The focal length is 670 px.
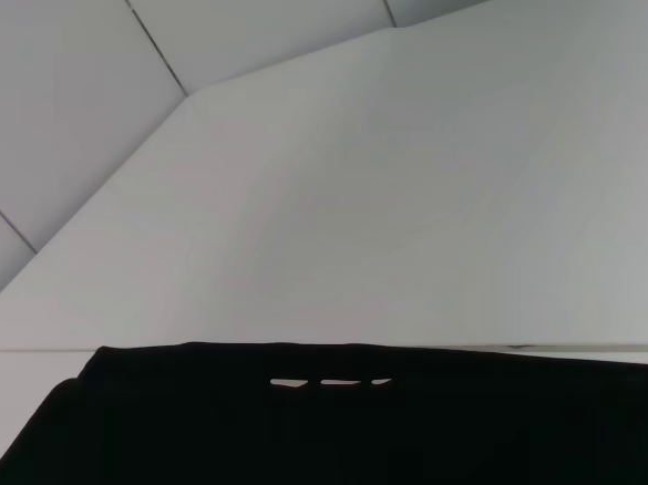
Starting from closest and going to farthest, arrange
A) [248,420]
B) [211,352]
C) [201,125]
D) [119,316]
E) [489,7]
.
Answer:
[248,420], [211,352], [119,316], [489,7], [201,125]

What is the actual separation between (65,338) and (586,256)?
0.513 meters

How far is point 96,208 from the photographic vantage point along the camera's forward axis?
0.959 m

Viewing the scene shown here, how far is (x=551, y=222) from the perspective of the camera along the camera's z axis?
1.573 ft

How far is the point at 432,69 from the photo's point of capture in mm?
789

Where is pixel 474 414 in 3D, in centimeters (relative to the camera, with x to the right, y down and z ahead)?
(8.3, 9.5, 37.2)

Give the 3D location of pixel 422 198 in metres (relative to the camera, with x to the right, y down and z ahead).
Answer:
(0.086, -0.038, 0.582)

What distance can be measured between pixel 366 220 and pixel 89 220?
0.495 m

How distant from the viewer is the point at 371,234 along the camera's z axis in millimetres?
576

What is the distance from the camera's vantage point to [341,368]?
1.506 feet

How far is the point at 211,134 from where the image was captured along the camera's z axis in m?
0.974

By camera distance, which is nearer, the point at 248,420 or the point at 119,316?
the point at 248,420

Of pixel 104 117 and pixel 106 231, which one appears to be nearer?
pixel 106 231

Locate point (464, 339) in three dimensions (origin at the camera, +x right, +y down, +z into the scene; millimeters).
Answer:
(90, 62, 430)

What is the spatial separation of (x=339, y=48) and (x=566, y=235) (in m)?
0.624

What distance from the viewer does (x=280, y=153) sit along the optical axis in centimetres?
80.3

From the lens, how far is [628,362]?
0.359 metres

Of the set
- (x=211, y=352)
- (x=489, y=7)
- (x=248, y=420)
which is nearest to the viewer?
(x=248, y=420)

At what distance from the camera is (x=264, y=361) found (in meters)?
0.500

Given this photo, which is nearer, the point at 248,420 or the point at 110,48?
the point at 248,420

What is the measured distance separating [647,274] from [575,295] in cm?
4.2

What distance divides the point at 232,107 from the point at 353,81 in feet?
0.772

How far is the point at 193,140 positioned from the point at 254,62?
18.6 cm
